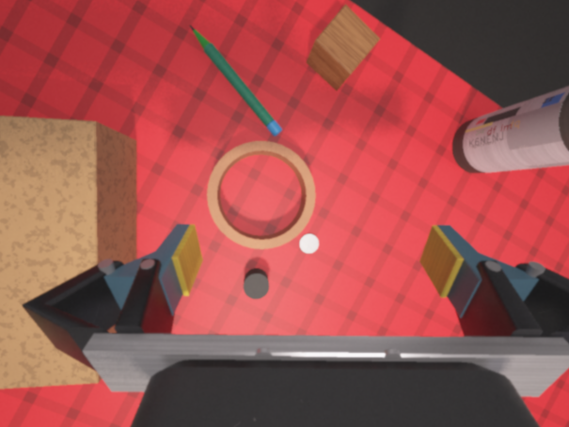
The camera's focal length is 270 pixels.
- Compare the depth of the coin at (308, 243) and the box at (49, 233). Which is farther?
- The coin is further away.
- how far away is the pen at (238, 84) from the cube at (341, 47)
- 9.1 cm
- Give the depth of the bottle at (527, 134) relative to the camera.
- The camera is 19.8 cm from the bottle at (527, 134).
